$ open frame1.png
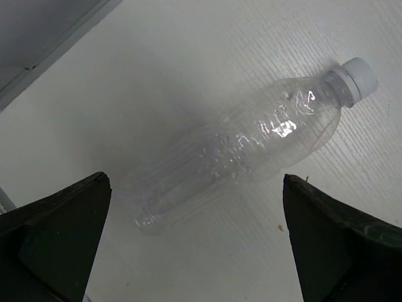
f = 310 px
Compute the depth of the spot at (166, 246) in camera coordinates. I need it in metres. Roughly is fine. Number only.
0.31
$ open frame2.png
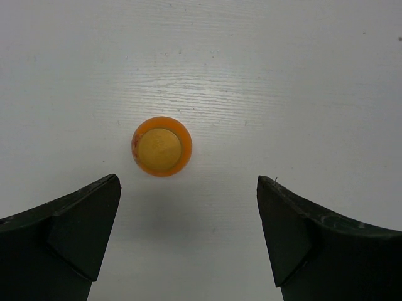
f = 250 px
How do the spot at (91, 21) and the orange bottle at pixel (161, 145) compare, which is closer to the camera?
orange bottle at pixel (161, 145)
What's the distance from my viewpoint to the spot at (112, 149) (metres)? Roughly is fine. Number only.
0.31
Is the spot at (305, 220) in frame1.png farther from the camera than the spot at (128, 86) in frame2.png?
Nope
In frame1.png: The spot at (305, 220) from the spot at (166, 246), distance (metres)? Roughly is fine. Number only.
0.22
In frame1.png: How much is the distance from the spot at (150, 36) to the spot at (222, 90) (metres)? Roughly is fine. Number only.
0.08
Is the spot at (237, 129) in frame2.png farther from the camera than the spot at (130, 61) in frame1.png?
Yep
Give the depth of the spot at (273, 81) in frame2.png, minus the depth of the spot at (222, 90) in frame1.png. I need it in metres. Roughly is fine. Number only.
0.05
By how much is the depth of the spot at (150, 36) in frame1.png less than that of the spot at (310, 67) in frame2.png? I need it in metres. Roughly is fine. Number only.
0.06
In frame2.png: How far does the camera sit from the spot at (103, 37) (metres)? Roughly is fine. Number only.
0.30
